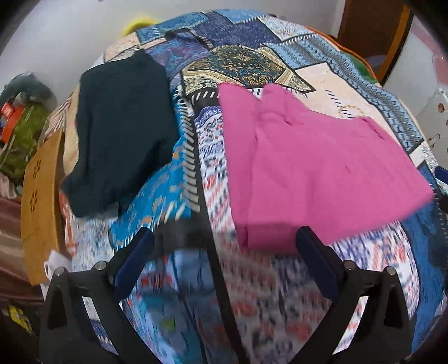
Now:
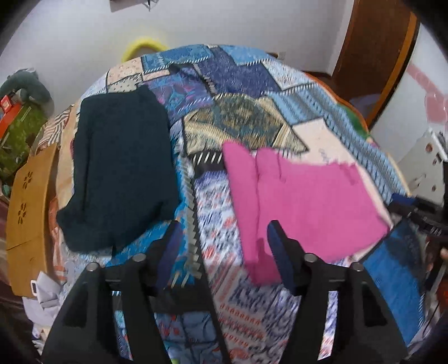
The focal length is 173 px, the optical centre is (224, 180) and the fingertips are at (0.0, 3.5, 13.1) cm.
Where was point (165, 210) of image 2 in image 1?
[164, 150]
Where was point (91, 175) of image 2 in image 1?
[93, 141]
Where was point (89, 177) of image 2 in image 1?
[91, 143]
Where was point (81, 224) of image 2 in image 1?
[85, 187]
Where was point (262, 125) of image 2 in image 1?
[262, 67]
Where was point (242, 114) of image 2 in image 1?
[240, 59]
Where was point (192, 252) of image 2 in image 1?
[191, 183]
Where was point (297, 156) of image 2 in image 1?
[302, 94]
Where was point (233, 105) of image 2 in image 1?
[230, 53]
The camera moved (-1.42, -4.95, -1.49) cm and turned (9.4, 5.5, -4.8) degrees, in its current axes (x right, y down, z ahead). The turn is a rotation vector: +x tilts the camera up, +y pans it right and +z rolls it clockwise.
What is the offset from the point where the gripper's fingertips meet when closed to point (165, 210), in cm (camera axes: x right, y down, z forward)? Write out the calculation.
In image 1: (164, 150)
Lens distortion: too large to triangulate
Depth ≈ 20.7 cm
Right of the camera ≈ -7.5 cm
Down from the camera ≈ 3.9 cm
From the fingertips = (right, down, depth) − fingertips = (-7.5, 3.9, 20.7) − (0.0, 3.5, 13.1) = (-7.5, 0.4, 7.6) cm
Between the fingers? no
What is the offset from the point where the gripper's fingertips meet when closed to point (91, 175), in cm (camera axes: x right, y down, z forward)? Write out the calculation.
In image 1: (93, 141)
Lens distortion: too large to triangulate
Depth ≈ 23.6 cm
Right of the camera ≈ -23.4 cm
Down from the camera ≈ -0.8 cm
From the fingertips = (right, down, depth) − fingertips = (-23.4, -0.8, 23.6) − (0.0, 3.5, 13.1) = (-23.4, -4.3, 10.5) cm
Between the fingers? no
